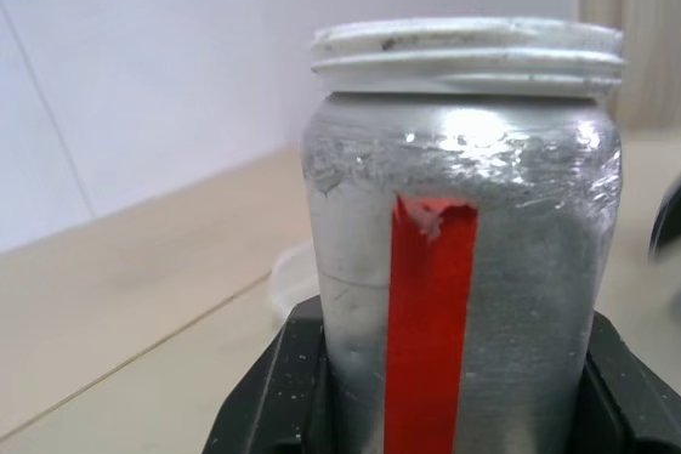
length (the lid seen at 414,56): 3.8 centimeters
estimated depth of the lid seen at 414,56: 5.4 centimeters
